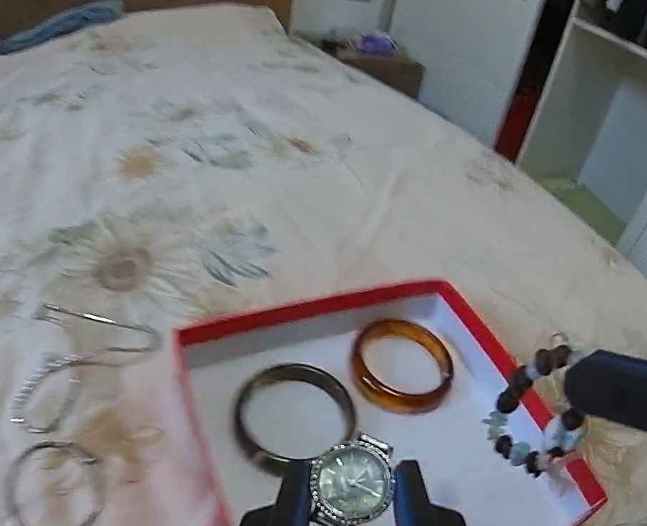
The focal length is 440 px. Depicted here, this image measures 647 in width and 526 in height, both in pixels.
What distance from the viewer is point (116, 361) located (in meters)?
0.273

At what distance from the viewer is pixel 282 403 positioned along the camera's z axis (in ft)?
0.865

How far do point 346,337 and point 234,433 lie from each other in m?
0.110

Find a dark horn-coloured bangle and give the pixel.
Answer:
(294, 412)

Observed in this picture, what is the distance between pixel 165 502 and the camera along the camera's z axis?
207 mm

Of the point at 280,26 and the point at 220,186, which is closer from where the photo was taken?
the point at 220,186

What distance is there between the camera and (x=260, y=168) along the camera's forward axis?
49.6 centimetres

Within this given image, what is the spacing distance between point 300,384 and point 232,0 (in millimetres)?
1713

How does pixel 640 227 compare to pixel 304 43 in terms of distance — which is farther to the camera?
pixel 304 43

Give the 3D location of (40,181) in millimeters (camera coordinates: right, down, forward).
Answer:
(-345, -120, 454)

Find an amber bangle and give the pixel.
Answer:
[403,375]

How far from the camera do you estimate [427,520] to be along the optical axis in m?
0.080

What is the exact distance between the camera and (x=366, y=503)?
9.9 centimetres

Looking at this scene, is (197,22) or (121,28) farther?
(197,22)

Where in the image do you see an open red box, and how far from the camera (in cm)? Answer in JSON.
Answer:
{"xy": [317, 325], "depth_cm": 30.0}

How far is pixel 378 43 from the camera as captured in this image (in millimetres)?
1701

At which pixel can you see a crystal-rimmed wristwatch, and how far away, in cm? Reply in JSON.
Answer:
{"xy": [353, 483], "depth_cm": 10.4}

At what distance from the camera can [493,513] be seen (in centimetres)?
21.7

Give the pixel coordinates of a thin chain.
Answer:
(104, 336)

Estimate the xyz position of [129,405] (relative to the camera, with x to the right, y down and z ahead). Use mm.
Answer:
(-127, 85, 251)

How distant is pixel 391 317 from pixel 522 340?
0.386 ft

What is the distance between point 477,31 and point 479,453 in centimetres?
163.5

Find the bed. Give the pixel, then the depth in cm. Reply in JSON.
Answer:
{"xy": [90, 179], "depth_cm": 45.5}
